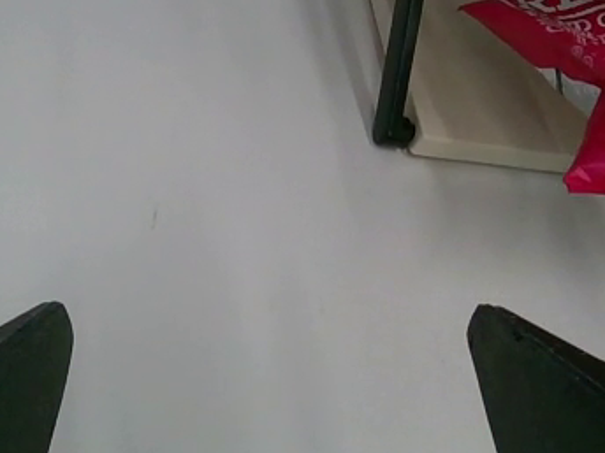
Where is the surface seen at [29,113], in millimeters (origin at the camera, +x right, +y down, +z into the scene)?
(-183, -76, 455)

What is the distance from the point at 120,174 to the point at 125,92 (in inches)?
2.87

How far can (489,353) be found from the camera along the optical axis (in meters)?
0.142

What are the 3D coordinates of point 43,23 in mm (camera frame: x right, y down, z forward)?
(-190, -149, 498)

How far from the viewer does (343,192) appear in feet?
1.696

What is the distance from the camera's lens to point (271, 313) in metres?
0.444

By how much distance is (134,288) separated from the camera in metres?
0.419

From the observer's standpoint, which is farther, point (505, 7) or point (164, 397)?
point (505, 7)

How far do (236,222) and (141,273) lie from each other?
3.05 inches

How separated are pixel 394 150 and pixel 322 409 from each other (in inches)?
9.07

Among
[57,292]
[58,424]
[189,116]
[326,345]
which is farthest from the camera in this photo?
[189,116]

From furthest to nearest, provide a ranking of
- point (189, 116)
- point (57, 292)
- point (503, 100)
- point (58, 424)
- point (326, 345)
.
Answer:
point (503, 100) > point (189, 116) > point (326, 345) > point (57, 292) > point (58, 424)

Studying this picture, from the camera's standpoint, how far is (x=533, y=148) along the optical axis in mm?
581

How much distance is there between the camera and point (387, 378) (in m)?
0.450

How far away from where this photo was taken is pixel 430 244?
52.0 centimetres

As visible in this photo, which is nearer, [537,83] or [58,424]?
[58,424]

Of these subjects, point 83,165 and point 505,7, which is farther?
point 505,7

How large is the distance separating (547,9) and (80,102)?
33.9cm

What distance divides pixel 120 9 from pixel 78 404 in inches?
12.25

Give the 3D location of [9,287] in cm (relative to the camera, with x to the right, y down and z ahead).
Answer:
(-17.0, 3.5, 39.2)

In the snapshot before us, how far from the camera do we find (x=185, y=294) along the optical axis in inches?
16.88

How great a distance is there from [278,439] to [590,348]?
0.265 m

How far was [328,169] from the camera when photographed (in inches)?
20.57
